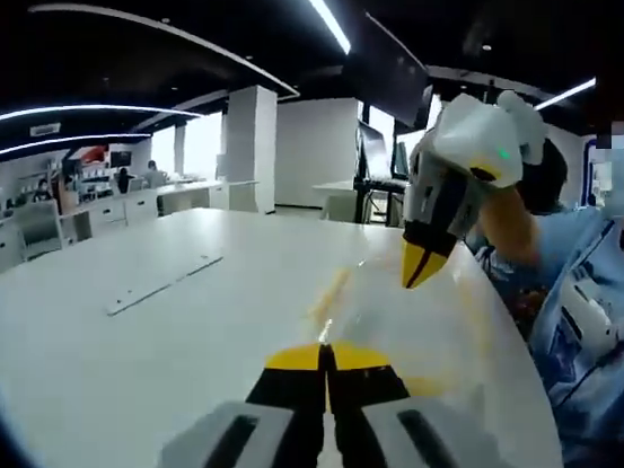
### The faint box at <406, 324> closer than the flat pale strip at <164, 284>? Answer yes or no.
yes

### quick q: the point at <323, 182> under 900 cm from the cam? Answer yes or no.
yes

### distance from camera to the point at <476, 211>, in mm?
186 mm

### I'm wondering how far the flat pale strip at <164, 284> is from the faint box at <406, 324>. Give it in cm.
39.9 cm

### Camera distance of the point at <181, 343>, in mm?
233 mm

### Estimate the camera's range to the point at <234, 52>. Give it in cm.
253.6 cm

